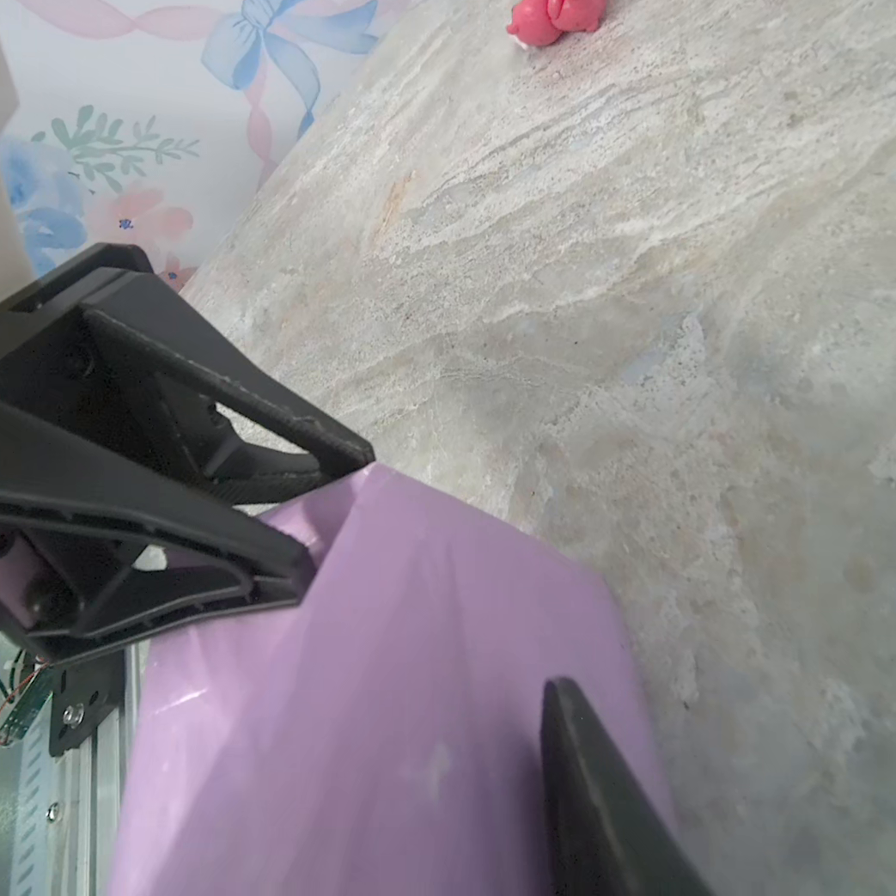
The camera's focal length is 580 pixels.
Along the gripper's pointing direction, the small red-pink toy lies ahead of the fingertips by 12.6 inches.
Relative to the gripper, the small red-pink toy is on the right.
Seen from the hand camera, aiming at the small red-pink toy calls for a shift up.
